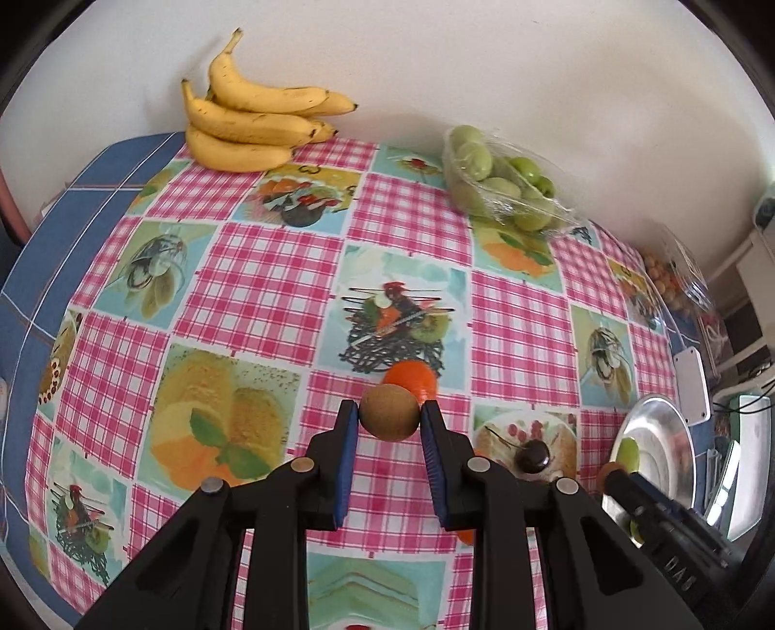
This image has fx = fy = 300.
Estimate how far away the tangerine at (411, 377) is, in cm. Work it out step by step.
Actual size: about 3.6 cm
Edge pixels: (391, 366), (438, 392)
Size in pixels = sqrt((438 - 391)^2 + (392 - 366)^2) = 54 px
Depth = focal length * actual size / size in pixels = 300 * 3.6 / 54 = 20.0 cm
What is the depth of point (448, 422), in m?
0.215
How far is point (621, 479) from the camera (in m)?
0.122
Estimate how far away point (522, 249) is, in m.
0.312
